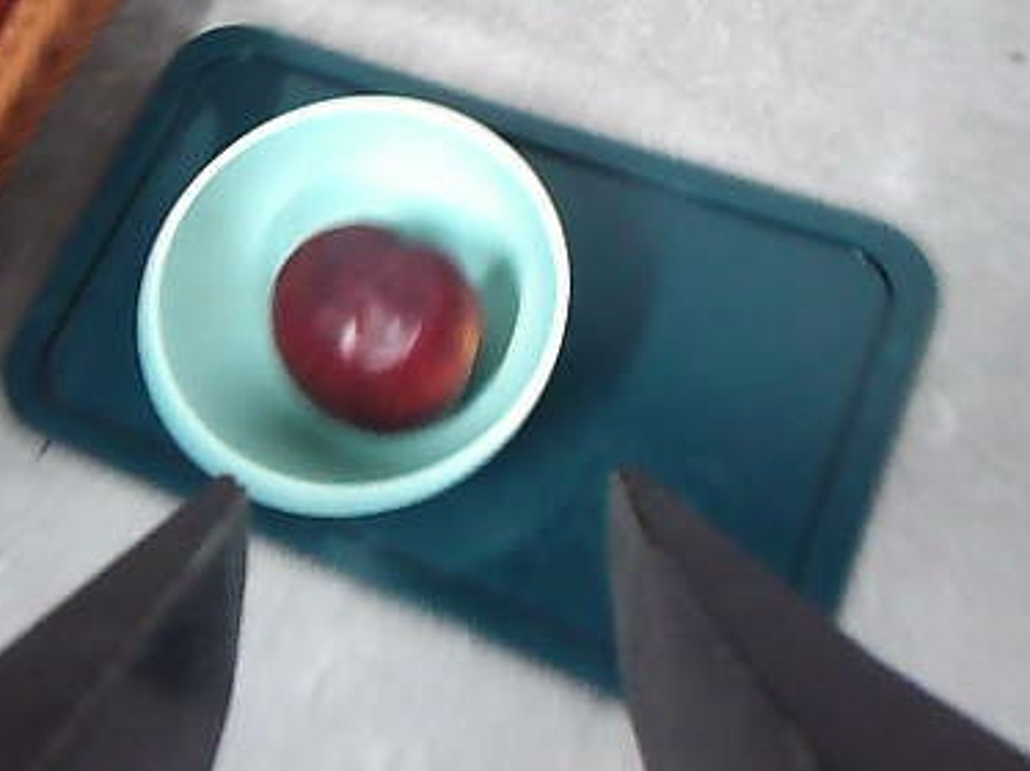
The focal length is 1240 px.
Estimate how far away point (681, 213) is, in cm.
39.8
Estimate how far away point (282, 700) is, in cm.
36.1
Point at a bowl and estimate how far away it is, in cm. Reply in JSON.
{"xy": [403, 163], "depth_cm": 37.8}
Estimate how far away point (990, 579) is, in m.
0.344
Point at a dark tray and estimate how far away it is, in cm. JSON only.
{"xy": [750, 323], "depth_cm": 38.0}
